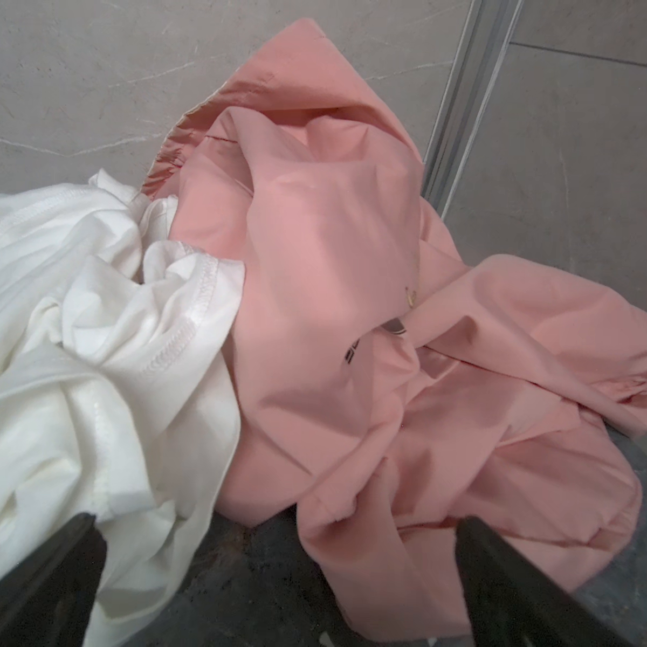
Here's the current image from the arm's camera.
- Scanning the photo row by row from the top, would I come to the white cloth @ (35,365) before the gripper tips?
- Yes.
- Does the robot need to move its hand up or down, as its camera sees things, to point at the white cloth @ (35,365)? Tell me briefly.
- Looks like up.
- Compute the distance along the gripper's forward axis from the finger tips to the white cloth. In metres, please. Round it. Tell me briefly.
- Looks like 0.04 meters.
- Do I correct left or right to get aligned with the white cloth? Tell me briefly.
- Left, as far as I can tell.
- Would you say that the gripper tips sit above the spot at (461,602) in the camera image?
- Yes.
